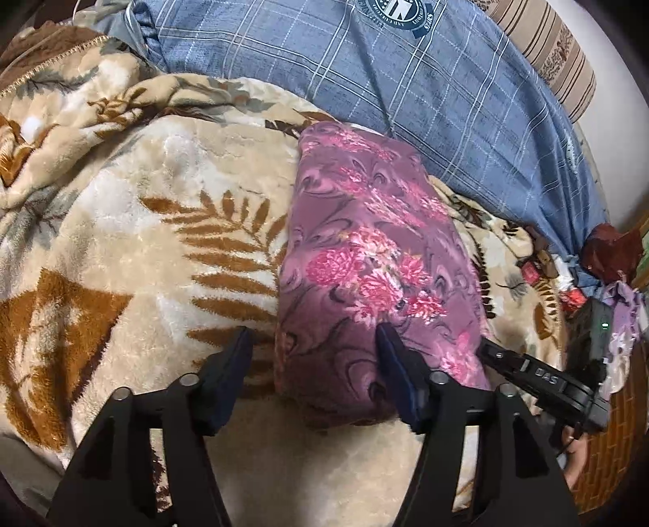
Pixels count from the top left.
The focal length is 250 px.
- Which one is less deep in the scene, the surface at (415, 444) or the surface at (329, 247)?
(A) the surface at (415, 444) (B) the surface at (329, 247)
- B
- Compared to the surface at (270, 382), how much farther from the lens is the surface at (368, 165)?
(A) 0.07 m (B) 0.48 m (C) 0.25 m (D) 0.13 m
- A
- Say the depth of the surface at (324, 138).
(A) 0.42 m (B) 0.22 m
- B
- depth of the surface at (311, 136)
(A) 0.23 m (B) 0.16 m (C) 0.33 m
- A
